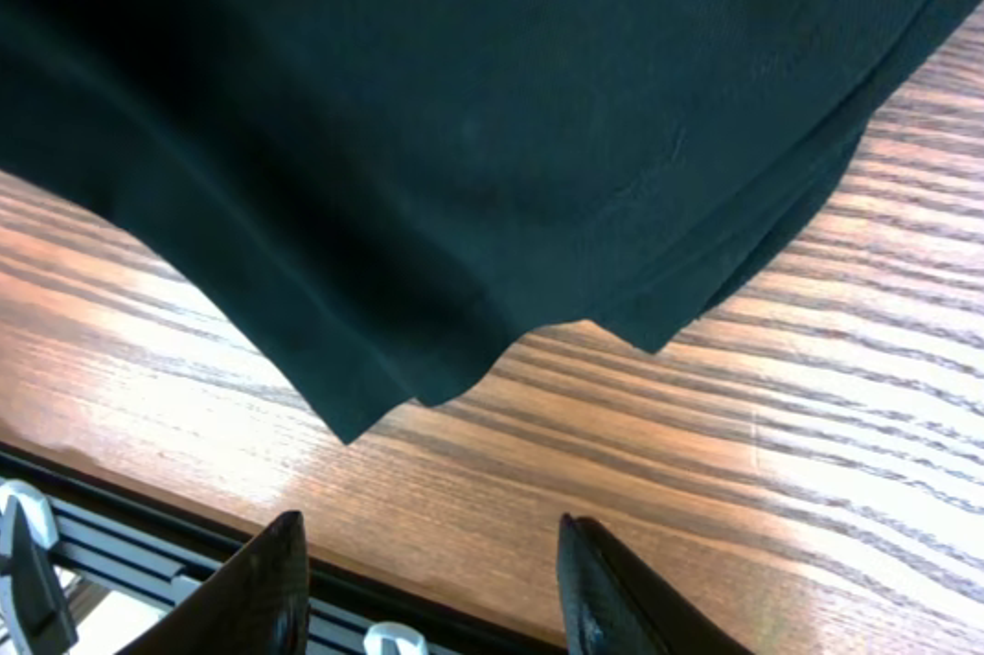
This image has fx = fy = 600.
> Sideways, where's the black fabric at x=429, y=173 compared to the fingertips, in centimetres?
left by 0.6
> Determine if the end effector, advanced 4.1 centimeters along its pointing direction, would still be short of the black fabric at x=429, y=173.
yep
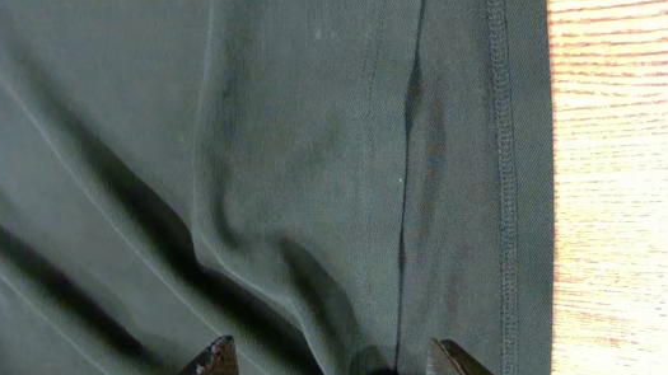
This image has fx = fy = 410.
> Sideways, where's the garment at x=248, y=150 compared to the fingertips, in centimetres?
left by 4.6
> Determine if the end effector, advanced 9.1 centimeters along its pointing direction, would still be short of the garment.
yep
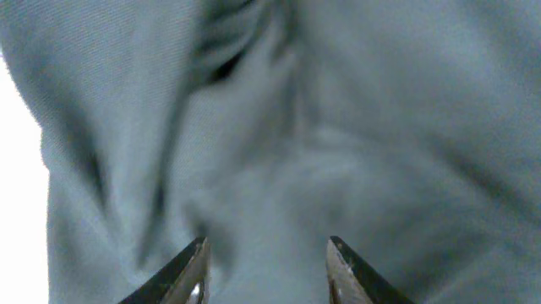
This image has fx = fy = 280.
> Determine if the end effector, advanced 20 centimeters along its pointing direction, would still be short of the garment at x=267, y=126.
nope
